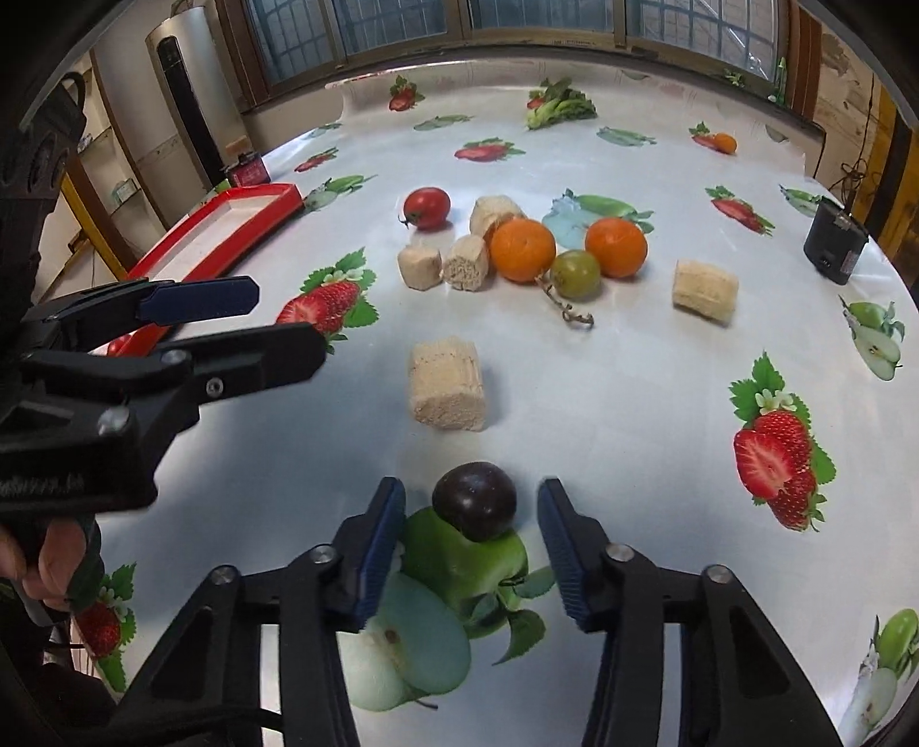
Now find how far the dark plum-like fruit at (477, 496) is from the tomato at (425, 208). About 189 mm.
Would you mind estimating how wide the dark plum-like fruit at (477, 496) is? About 28 mm.
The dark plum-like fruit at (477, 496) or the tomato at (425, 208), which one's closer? The dark plum-like fruit.
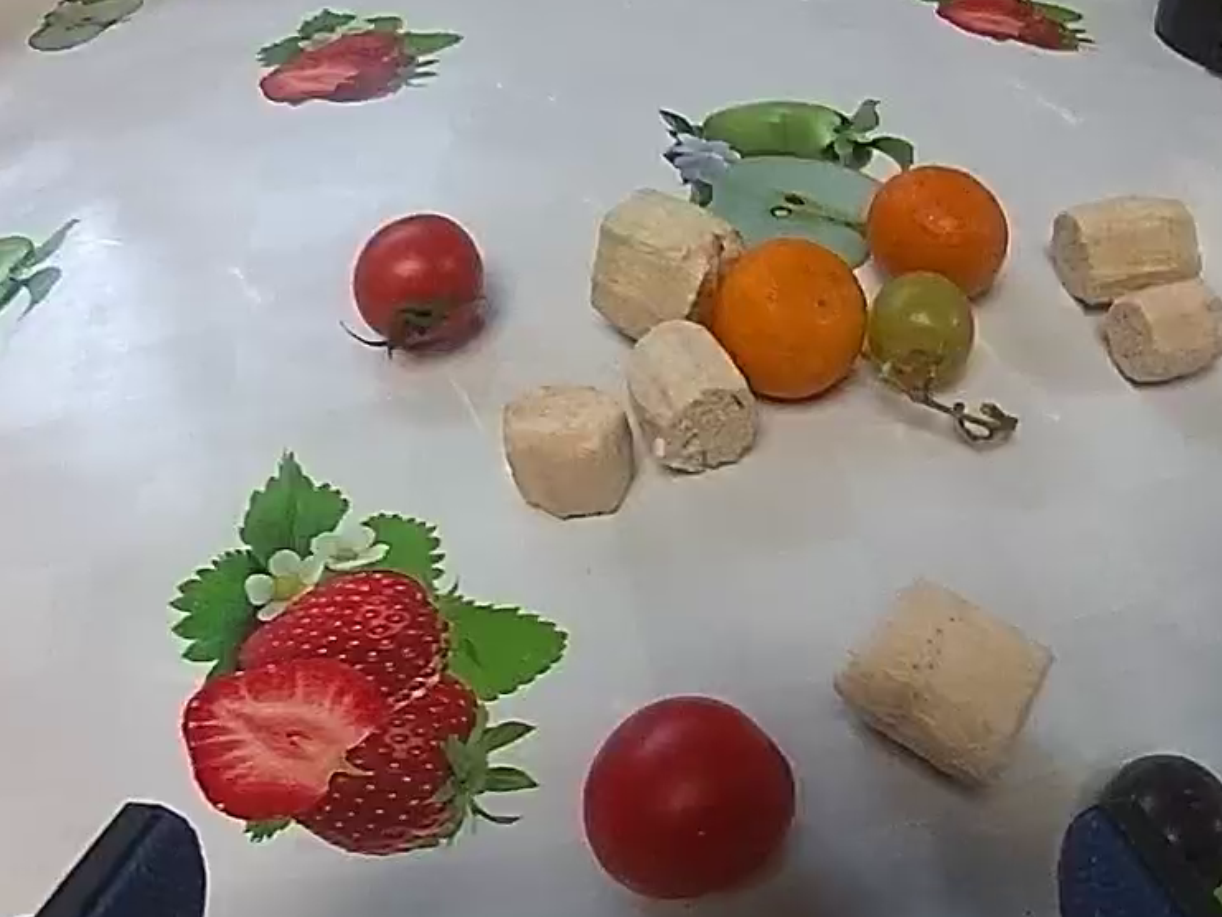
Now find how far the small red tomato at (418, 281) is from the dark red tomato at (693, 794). About 135 mm.
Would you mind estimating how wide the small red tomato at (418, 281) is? About 30 mm.
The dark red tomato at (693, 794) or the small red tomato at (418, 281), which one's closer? The dark red tomato.
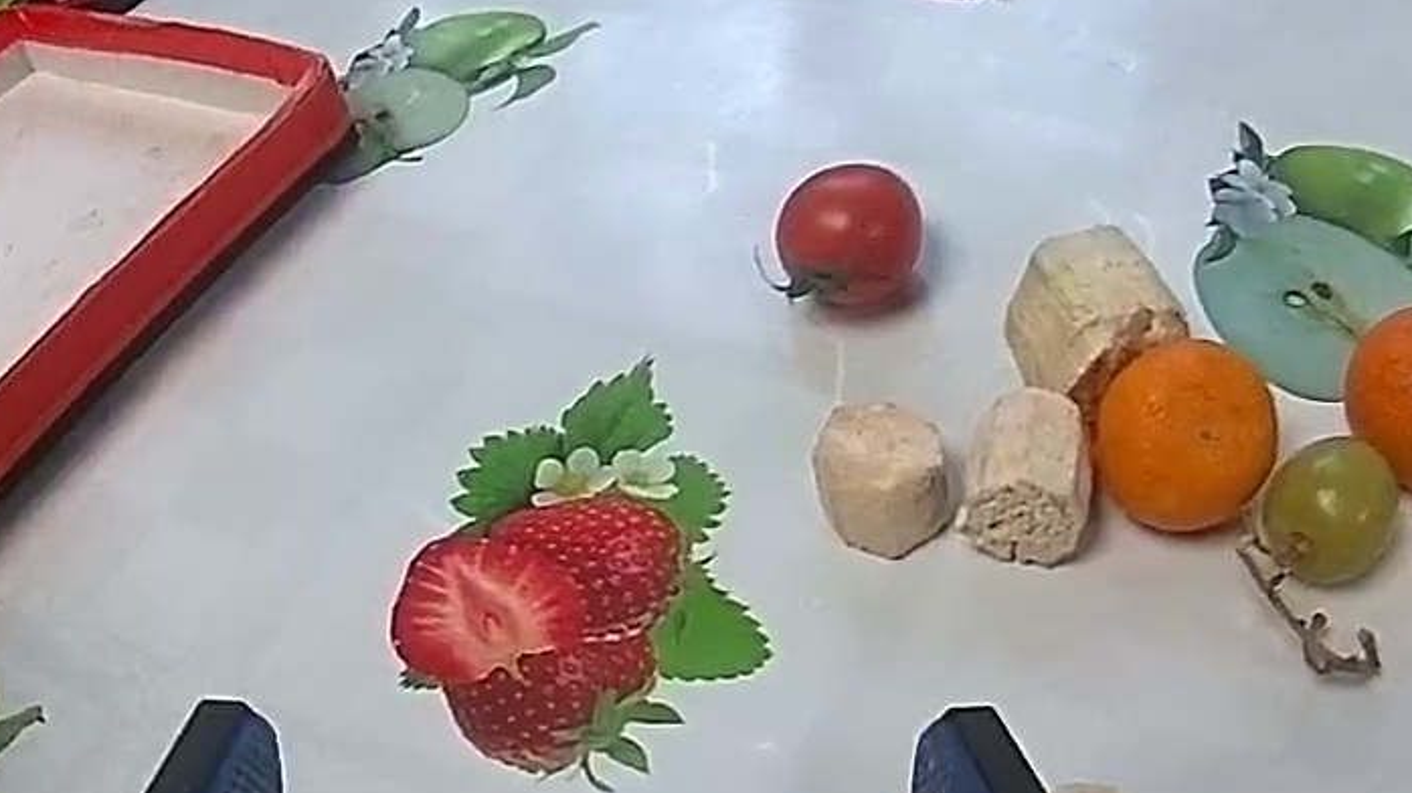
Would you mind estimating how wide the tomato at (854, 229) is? About 31 mm.
